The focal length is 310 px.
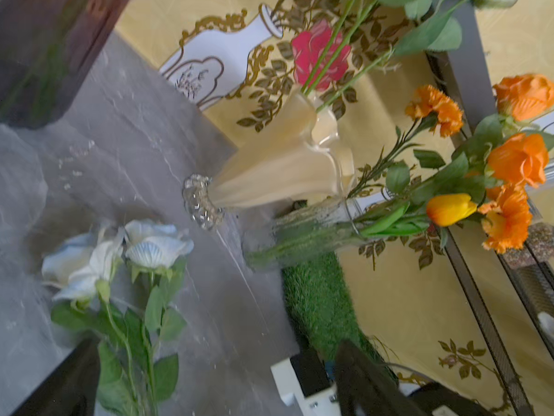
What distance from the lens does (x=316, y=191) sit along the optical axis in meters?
0.396

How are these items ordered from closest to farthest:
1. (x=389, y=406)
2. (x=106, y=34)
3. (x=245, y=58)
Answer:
(x=389, y=406) < (x=106, y=34) < (x=245, y=58)

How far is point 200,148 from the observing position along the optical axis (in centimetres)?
55.4

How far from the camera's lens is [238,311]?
491 millimetres

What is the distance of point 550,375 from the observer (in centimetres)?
71.3

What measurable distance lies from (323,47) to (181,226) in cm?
38.6

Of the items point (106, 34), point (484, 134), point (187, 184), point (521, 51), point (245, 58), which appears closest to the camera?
point (106, 34)

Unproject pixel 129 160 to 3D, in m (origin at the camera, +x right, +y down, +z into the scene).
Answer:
(-0.202, -0.060, 0.390)

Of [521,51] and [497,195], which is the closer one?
[497,195]

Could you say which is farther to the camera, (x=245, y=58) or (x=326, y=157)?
(x=245, y=58)

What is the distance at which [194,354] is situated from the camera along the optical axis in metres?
0.387

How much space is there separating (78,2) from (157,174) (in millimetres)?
254

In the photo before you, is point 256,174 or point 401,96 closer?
point 256,174

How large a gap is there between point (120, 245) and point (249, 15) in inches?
16.17

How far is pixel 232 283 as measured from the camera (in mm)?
500

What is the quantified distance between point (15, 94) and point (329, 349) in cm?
65.4

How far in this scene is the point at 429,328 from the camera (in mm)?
847

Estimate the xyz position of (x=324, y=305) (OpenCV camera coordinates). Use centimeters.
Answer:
(9.1, 19.0, 70.7)

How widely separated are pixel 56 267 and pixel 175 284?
0.537 ft

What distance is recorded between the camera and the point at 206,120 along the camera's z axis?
0.607 meters

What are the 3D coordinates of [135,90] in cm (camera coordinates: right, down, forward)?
(-22.4, -17.5, 44.5)

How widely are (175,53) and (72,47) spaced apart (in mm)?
332

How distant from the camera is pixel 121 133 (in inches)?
15.39
